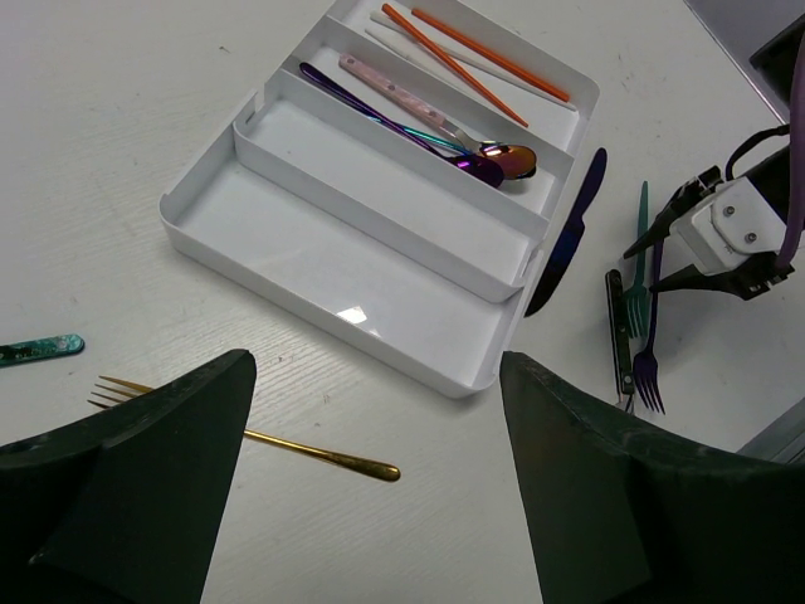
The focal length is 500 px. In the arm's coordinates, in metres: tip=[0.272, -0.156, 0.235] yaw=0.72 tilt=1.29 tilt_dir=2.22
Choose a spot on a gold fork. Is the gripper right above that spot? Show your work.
Gold fork: pixel (379, 471)
Spot straight below the gripper: (308, 447)
Gap right in the image ≈ 0.051 m
Gap up in the image ≈ -0.014 m
Image right, in the arm's axes = (cos(yaw), sin(yaw)) = (cos(0.72), sin(0.72)) = (0.752, 0.659)
Image up, in the arm's axes = (-sin(yaw), cos(yaw)) = (-0.659, 0.752)
Move = gap right · image right + gap up · image up = 0.051 · (0.752, 0.659) + (-0.014) · (-0.659, 0.752) = (0.048, 0.023) m
Goal = tip + move = (0.272, -0.156) + (0.048, 0.023) = (0.320, -0.133) m
Length of the move = √(0.048² + 0.023²) = 0.053 m
Lined up (within 0.02 m)? 0.053 ≥ 0.02, so no
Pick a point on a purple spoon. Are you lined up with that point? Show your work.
Purple spoon: pixel (479, 166)
Spot straight below the gripper: (308, 447)
Gap right in the image ≈ 0.129 m
Gap up in the image ≈ 0.241 m
Image right, in the arm's axes = (cos(yaw), sin(yaw)) = (cos(0.72), sin(0.72)) = (0.752, 0.659)
Image up, in the arm's axes = (-sin(yaw), cos(yaw)) = (-0.659, 0.752)
Move = gap right · image right + gap up · image up = 0.129 · (0.752, 0.659) + 0.241 · (-0.659, 0.752) = (-0.062, 0.266) m
Goal = tip + move = (0.272, -0.156) + (-0.062, 0.266) = (0.210, 0.110) m
Length of the move = √((-0.062)² + 0.266²) = 0.273 m
Lined up (within 0.02 m)? 0.273 ≥ 0.02, so no
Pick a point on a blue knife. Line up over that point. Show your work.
Blue knife: pixel (569, 239)
Spot straight below the gripper: (308, 447)
Gap right in the image ≈ 0.226 m
Gap up in the image ≈ 0.195 m
Image right, in the arm's axes = (cos(yaw), sin(yaw)) = (cos(0.72), sin(0.72)) = (0.752, 0.659)
Image up, in the arm's axes = (-sin(yaw), cos(yaw)) = (-0.659, 0.752)
Move = gap right · image right + gap up · image up = 0.226 · (0.752, 0.659) + 0.195 · (-0.659, 0.752) = (0.041, 0.296) m
Goal = tip + move = (0.272, -0.156) + (0.041, 0.296) = (0.313, 0.140) m
Length of the move = √(0.041² + 0.296²) = 0.299 m
Already lined up (within 0.02 m)? 0.299 ≥ 0.02, so no
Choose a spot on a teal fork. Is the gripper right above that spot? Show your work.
Teal fork: pixel (635, 296)
Spot straight below the gripper: (308, 447)
Gap right in the image ≈ 0.287 m
Gap up in the image ≈ 0.144 m
Image right, in the arm's axes = (cos(yaw), sin(yaw)) = (cos(0.72), sin(0.72)) = (0.752, 0.659)
Image up, in the arm's axes = (-sin(yaw), cos(yaw)) = (-0.659, 0.752)
Move = gap right · image right + gap up · image up = 0.287 · (0.752, 0.659) + 0.144 · (-0.659, 0.752) = (0.121, 0.297) m
Goal = tip + move = (0.272, -0.156) + (0.121, 0.297) = (0.393, 0.141) m
Length of the move = √(0.121² + 0.297²) = 0.321 m
Lined up (within 0.02 m)? 0.321 ≥ 0.02, so no
